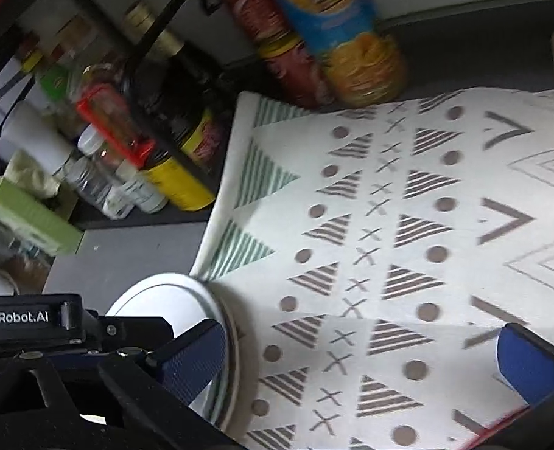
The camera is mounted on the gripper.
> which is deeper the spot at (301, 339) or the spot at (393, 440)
The spot at (301, 339)
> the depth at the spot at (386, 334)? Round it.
12 inches
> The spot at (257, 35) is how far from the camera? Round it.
17 inches
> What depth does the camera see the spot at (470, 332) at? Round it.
11 inches
